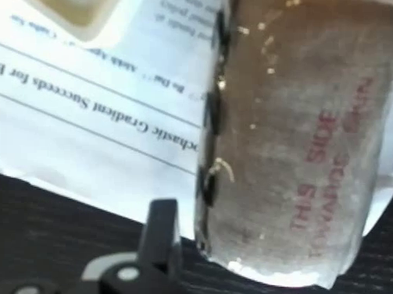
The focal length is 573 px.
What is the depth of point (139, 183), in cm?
19.7
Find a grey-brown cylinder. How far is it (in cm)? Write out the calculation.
Position in the image: (301, 126)
Edges: (204, 113), (384, 138)
Apparent size = √((384 − 204)² + (138 − 113)²) = 182 px
True size ≈ 4.8 cm
Distance from the camera = focal length × true size / apparent size = 573 × 4.8 / 182 = 15.1 cm
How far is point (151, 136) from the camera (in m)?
0.190
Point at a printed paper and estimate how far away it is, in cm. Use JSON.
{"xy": [91, 149], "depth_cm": 19.3}
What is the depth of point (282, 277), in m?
0.157
